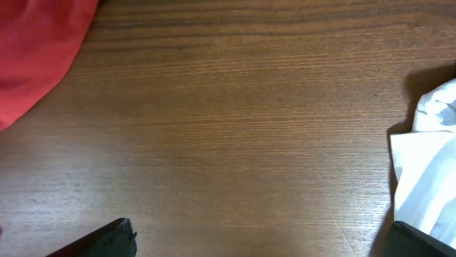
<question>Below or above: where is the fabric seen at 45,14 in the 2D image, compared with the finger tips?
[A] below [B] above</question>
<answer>B</answer>
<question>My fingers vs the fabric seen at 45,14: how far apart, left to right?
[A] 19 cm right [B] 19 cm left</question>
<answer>B</answer>
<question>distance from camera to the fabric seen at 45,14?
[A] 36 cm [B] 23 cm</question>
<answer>B</answer>
